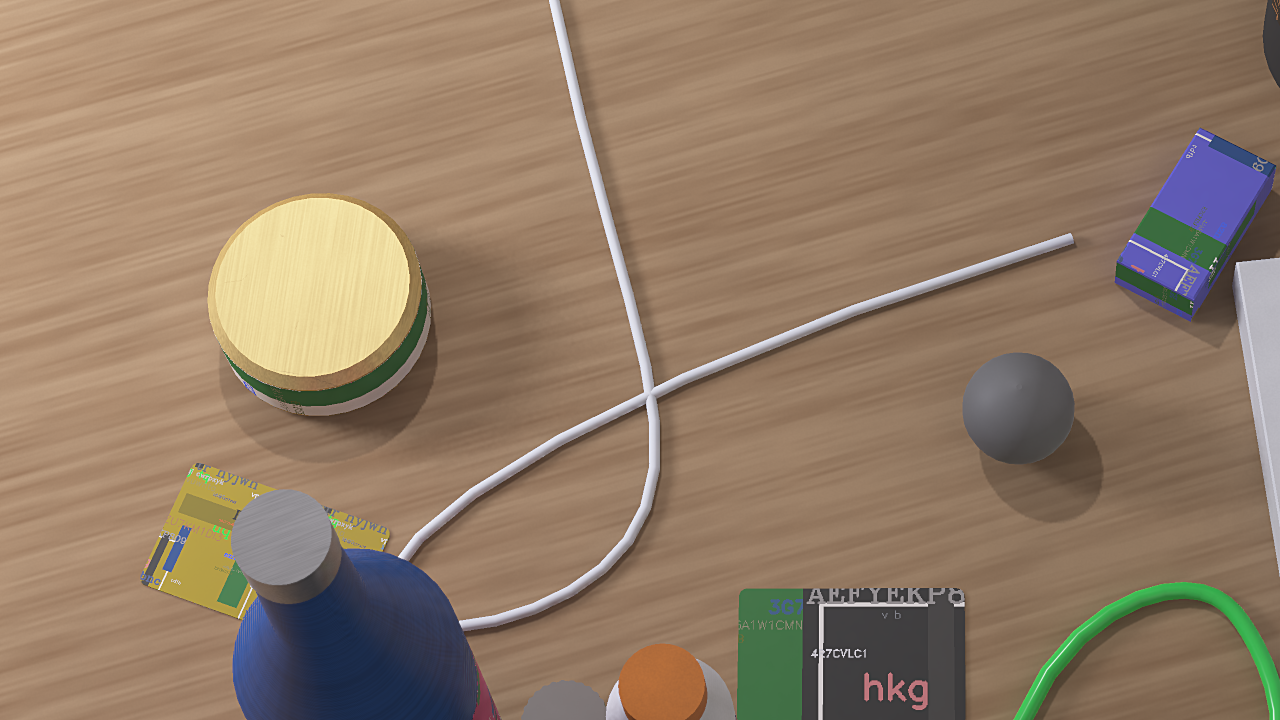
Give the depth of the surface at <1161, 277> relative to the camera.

about 4.2 ft

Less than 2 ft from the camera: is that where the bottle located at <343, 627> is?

no

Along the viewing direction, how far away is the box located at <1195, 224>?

about 4.3 ft

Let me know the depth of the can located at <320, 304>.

about 4.3 ft

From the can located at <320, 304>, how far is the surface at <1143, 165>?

about 1.1 ft

